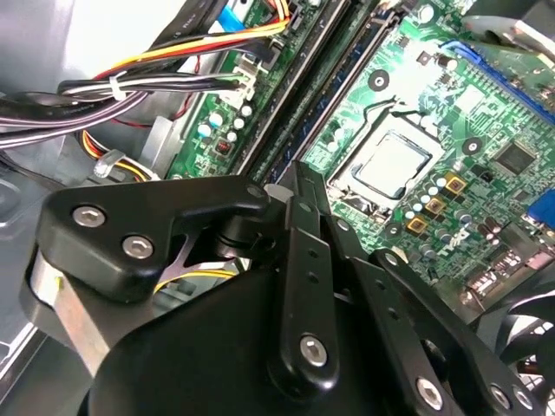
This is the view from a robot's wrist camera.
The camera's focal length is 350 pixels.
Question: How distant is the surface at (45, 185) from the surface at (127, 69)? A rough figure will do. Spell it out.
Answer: Seven centimetres.

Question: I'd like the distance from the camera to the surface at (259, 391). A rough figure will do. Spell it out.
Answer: Six centimetres.

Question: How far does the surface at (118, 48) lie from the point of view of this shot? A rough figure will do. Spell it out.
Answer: Twenty centimetres.

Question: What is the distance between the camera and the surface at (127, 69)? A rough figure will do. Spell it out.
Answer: Fourteen centimetres.

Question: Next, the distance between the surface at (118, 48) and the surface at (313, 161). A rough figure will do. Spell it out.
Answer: Fourteen centimetres.

